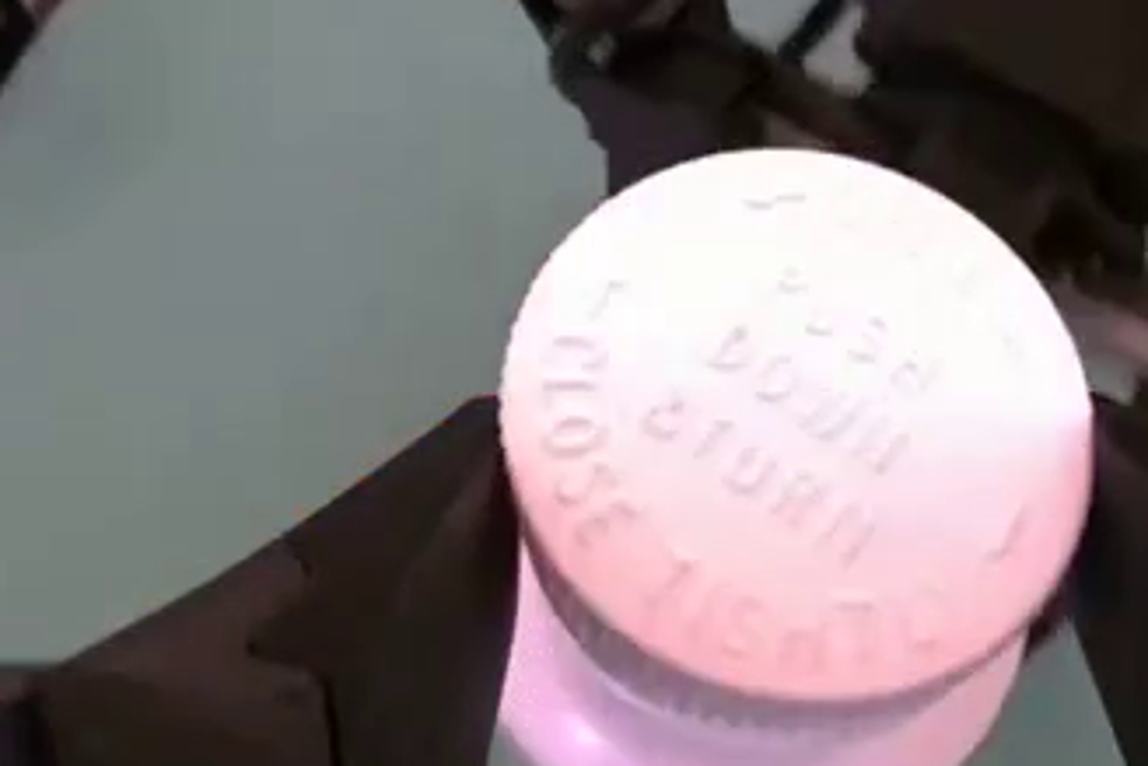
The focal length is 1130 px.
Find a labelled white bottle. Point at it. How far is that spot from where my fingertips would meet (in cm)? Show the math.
Where the fingertips would meet: pixel (779, 436), depth ≈ 10.9 cm
Labelled white bottle: pixel (799, 407), depth ≈ 9.0 cm
Forward = object depth − fingertip depth = 9.0 − 10.9 = -1.9 cm
Right of the fingertips ≈ 0.0 cm
Down from the fingertips ≈ -0.5 cm
Distance = √(forward² + right² + down²) = √((-1.9)² + 0.0² + (-0.5)²) = 2.0 cm
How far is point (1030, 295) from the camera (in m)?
0.10
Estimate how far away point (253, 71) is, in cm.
36.0
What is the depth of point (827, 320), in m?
0.10
